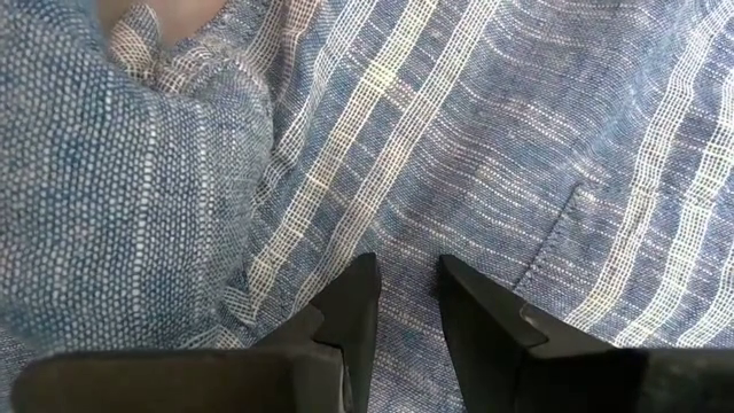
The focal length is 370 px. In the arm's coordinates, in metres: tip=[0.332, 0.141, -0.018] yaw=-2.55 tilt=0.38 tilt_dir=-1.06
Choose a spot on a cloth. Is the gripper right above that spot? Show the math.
Cloth: at (410, 287)
Going straight down, the gripper lands at: (404, 275)
Gap right in the picture ~ 0.001 m
Gap up in the picture ~ -0.003 m
Picture right, in the arm's axes = (cos(yaw), sin(yaw)) = (cos(-2.55), sin(-2.55)) = (-0.830, -0.558)
Picture up, in the arm's axes = (-sin(yaw), cos(yaw)) = (0.558, -0.830)
Move = gap right * picture right + gap up * picture up = 0.001 * (-0.830, -0.558) + (-0.003) * (0.558, -0.830) = (-0.003, 0.002) m
Target = tip + move = (0.332, 0.141) + (-0.003, 0.002) = (0.329, 0.143) m
Length of the move = sqrt((-0.003)**2 + 0.002**2) = 0.004 m
Lined up (within 0.02 m)? 0.004 < 0.02, so yes
